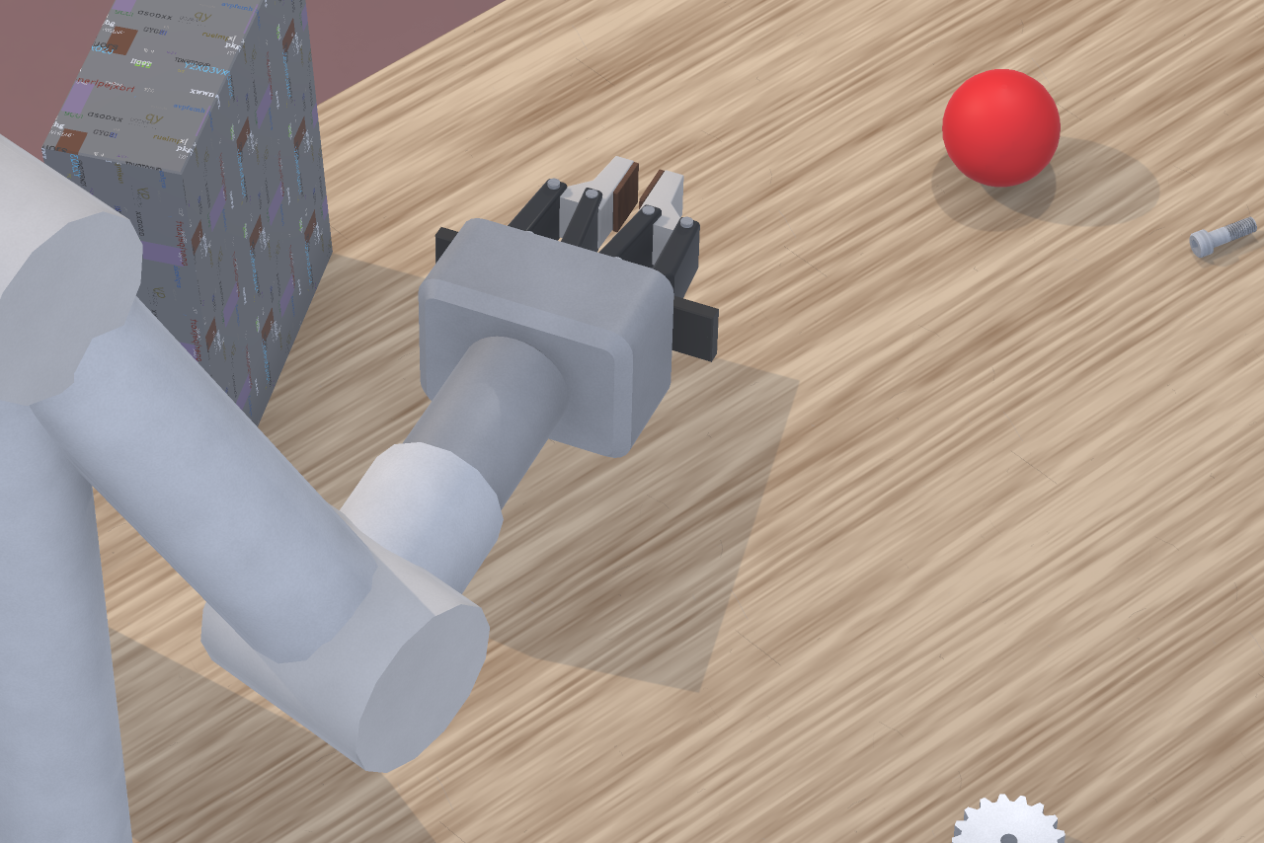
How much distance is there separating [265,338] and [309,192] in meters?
0.075

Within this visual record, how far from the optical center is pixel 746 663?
1.826 m

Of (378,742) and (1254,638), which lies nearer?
(378,742)

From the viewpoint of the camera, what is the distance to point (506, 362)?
4.664ft

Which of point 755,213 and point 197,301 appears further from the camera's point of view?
point 755,213

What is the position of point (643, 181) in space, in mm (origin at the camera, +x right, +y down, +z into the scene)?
(6, -117, 2013)

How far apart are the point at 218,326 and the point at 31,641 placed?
1.722ft

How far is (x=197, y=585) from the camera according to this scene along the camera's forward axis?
1304 millimetres

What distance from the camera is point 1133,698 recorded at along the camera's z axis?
5.940 feet

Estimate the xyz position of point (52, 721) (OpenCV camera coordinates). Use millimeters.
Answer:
(-188, 97, 1342)

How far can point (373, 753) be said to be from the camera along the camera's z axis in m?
1.334

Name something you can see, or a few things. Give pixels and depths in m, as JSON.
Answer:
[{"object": "box", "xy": [208, 173], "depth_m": 1.764}, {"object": "bolt", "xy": [1220, 236], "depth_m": 1.971}]

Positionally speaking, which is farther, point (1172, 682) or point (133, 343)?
point (1172, 682)

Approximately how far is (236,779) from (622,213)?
0.395 m

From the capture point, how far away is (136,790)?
178.8 cm

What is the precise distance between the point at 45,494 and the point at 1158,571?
2.374 feet

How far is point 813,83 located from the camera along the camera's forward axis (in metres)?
2.053

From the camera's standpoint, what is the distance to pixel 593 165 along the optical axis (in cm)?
202.0
